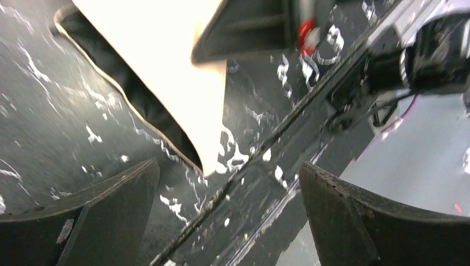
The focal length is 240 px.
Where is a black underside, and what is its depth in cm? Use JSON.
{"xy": [78, 27], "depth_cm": 21.0}
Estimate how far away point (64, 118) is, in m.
0.206
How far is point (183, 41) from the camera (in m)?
0.207
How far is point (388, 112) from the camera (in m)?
0.404
